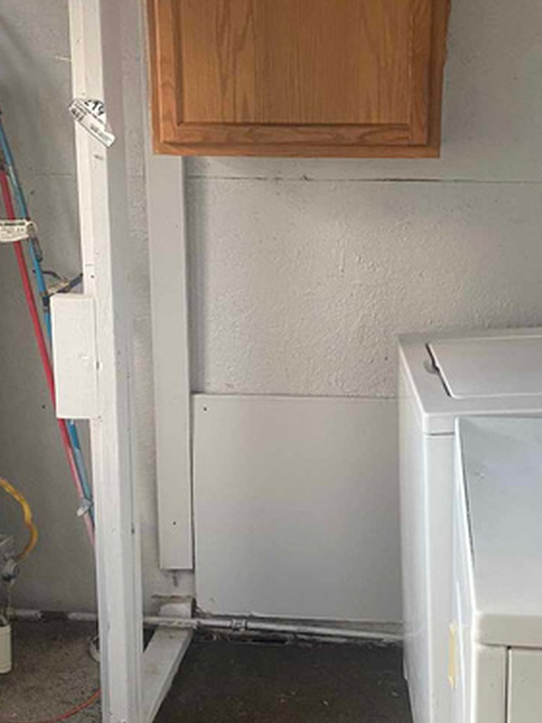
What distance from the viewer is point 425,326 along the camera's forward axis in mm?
2512

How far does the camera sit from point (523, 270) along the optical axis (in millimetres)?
2455

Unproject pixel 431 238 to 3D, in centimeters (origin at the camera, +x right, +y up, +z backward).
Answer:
(37, 29, -247)

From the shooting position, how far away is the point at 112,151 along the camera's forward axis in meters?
2.01

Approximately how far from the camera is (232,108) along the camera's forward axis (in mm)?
2154

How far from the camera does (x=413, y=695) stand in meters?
2.25

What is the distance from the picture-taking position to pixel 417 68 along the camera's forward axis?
6.86 feet

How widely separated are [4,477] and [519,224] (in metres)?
1.43

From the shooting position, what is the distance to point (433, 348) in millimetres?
2286

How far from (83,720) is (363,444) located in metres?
0.90

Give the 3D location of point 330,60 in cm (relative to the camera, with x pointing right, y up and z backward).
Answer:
(12, 59, -210)

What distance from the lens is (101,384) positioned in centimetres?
208

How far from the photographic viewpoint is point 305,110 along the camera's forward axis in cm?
213

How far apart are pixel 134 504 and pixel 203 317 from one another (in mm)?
594

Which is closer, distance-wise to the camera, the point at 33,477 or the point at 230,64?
the point at 230,64

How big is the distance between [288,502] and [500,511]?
1.38 metres

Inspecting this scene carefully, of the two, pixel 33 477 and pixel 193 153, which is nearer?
pixel 193 153

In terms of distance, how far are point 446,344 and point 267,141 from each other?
0.58 meters

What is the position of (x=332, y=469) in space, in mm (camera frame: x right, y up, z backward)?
(151, -264, -2601)

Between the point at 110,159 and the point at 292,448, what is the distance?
0.91 metres

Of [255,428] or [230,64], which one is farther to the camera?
[255,428]
